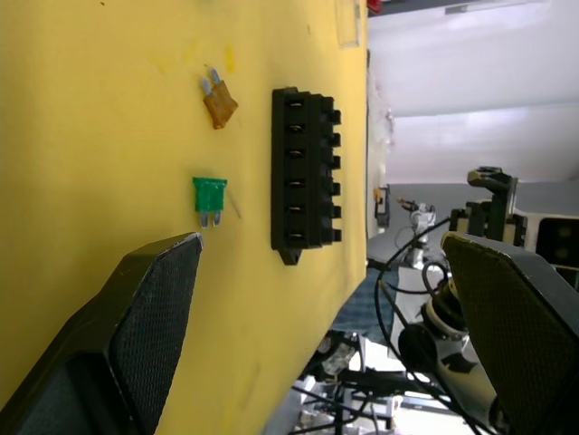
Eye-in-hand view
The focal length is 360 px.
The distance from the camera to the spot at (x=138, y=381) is 6.3 centimetres.
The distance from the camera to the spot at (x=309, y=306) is 26.8 centimetres.
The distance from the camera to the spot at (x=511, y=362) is 7.0 centimetres.
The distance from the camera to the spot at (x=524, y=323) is 6.7 centimetres.
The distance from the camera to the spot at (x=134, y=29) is 9.9 centimetres.
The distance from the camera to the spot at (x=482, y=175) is 25.9 centimetres.
